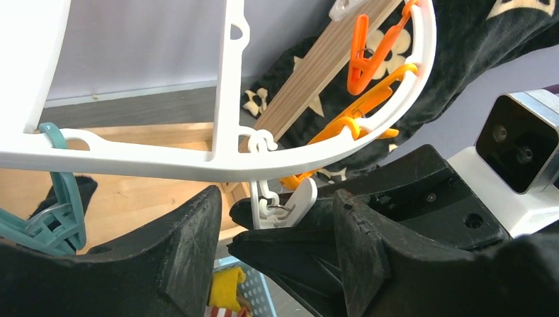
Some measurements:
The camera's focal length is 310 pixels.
the surface at (280, 86) depth value: 30.0 in
less depth (the surface at (303, 229) vs the surface at (542, 20)): The surface at (303, 229)
the surface at (499, 223) to the surface at (542, 20) dist: 21.9 in
farther object (the surface at (144, 212) | the surface at (499, 223)): The surface at (144, 212)
point-to-point distance the surface at (522, 168)–the surface at (303, 229): 4.5 in
